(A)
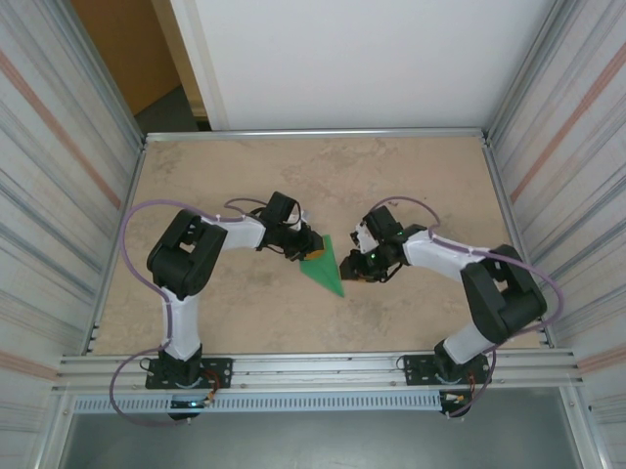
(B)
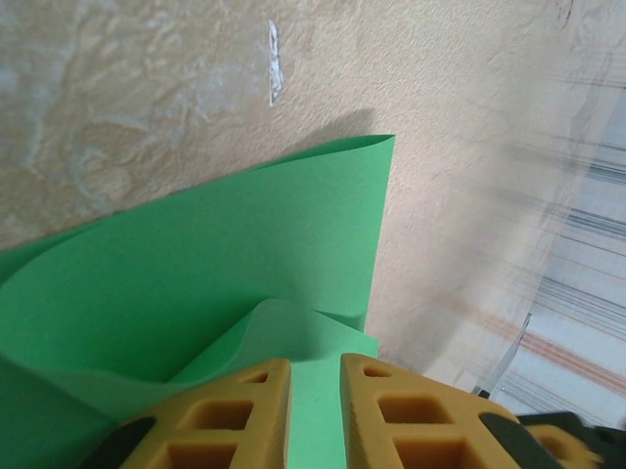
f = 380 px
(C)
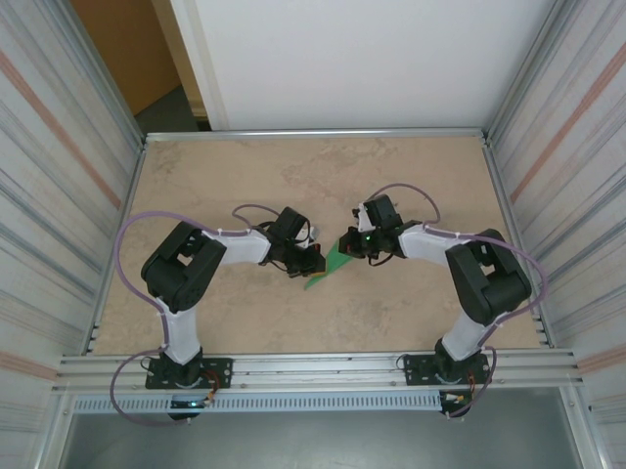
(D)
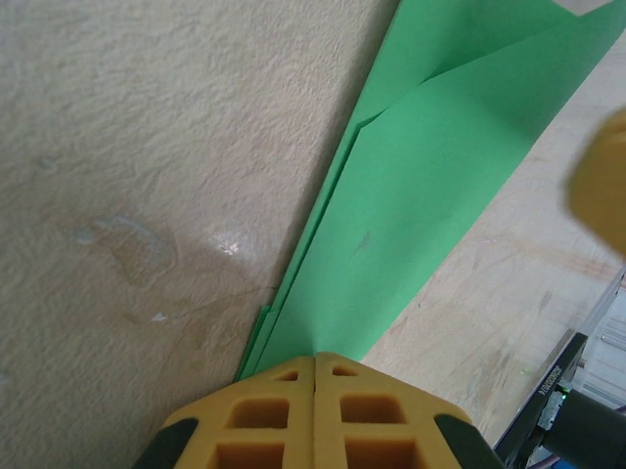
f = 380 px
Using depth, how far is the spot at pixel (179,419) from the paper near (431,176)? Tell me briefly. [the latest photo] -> Somewhere around 8.0 centimeters.
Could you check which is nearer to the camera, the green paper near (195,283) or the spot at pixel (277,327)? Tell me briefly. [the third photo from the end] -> Going with the green paper near (195,283).
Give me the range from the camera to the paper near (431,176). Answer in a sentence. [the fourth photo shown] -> I'd say 10.0 centimeters.
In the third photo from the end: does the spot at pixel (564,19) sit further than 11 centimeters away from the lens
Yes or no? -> Yes.
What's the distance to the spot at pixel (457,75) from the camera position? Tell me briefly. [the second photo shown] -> About 11.3 centimeters.
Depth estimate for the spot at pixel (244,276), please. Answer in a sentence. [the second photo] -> It's roughly 7.4 centimeters from the lens.
